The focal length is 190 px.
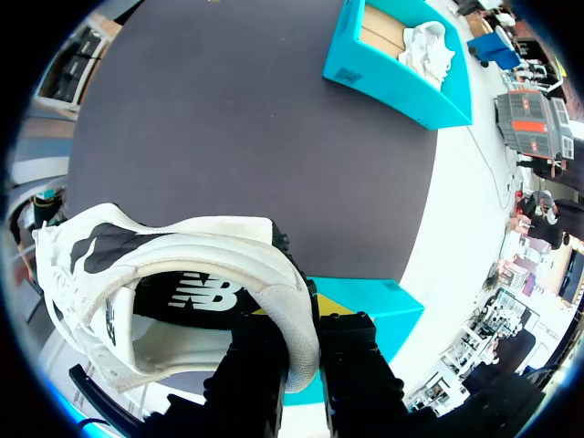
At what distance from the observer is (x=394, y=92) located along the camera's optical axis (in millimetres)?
273

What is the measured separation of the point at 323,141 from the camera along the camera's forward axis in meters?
0.331

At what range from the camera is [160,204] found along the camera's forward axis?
28.9 cm

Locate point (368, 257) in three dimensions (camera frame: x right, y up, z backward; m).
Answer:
(0.145, -0.076, -0.420)

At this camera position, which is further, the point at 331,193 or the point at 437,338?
the point at 437,338

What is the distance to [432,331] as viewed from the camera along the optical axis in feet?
6.847

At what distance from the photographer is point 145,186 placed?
272 millimetres

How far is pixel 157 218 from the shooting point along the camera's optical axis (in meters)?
0.293

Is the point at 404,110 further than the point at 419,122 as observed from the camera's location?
No

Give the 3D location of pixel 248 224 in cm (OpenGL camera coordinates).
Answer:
(-3.9, 0.0, -13.1)

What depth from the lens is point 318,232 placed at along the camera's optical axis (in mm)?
375

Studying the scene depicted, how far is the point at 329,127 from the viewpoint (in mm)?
326

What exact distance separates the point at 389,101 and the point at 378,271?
39.4 cm

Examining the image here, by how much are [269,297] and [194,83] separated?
391mm

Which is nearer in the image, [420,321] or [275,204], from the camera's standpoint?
[275,204]

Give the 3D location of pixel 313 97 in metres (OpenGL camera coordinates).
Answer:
(0.016, 0.238, -0.304)

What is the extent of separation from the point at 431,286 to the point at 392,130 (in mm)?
2015

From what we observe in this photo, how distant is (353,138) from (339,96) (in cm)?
9.2

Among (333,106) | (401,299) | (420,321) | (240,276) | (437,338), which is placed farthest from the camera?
(437,338)

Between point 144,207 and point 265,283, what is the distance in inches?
14.43

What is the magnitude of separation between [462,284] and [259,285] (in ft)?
9.922

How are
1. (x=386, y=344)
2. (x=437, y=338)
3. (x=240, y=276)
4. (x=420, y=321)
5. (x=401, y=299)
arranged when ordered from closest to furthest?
(x=240, y=276), (x=401, y=299), (x=386, y=344), (x=420, y=321), (x=437, y=338)

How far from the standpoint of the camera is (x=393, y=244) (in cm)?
42.8
